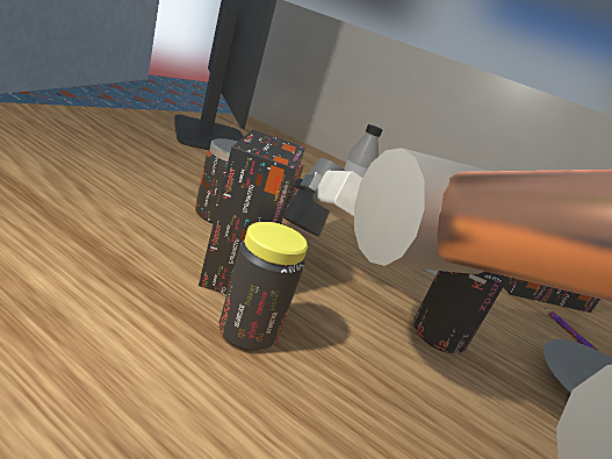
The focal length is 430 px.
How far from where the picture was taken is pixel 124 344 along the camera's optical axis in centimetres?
39.6

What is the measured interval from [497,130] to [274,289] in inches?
33.95

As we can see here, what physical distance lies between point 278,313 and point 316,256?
0.850ft

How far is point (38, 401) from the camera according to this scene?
0.323 meters

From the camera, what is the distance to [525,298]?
0.778 metres

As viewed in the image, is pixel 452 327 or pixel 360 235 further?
pixel 452 327

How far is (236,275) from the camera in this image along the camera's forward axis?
413 millimetres

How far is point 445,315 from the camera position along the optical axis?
1.702 feet

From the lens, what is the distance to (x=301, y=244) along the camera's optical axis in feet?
1.351

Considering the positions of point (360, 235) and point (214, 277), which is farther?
point (214, 277)

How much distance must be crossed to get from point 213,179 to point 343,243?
24.8 cm

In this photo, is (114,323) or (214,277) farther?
(214,277)

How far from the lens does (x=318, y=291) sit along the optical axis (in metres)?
0.581

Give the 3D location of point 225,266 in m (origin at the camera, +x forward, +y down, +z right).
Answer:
(0.495, 0.043, -0.091)

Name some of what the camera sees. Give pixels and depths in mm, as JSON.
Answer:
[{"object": "jar", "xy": [456, 308], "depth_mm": 509}, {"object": "monitor", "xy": [235, 54], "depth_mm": 914}, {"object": "box", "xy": [249, 200], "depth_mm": 462}]

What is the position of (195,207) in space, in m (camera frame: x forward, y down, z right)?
(0.671, -0.033, -0.168)

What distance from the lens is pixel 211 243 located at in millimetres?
486

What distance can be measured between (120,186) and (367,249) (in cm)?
44.8
